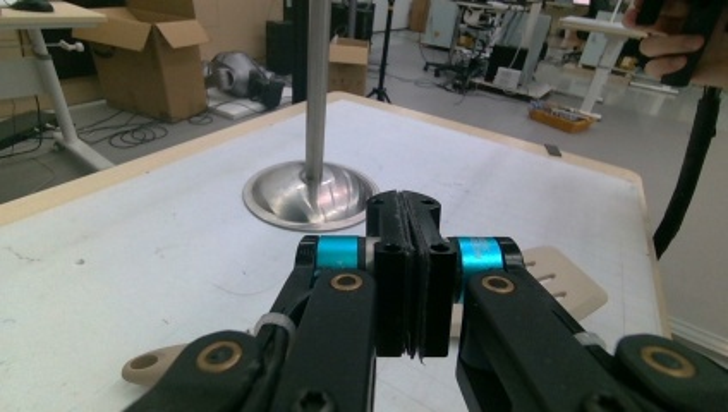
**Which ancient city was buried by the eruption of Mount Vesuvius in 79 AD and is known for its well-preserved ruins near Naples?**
Pompeii

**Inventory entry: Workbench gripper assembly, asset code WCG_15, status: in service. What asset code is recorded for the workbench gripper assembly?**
WCG_15

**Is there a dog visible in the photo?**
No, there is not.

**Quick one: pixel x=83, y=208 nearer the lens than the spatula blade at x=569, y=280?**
no

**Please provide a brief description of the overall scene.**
A black robotic gripper with bright blue parts extends over a white tabletop that holds a shiny metal dish-like object with an upright pole and a beige slotted utensil. Behind the table is a cluttered indoor workspace with cardboard boxes, cables and other equipment on a grey floor.

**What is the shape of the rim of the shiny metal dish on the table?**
Round

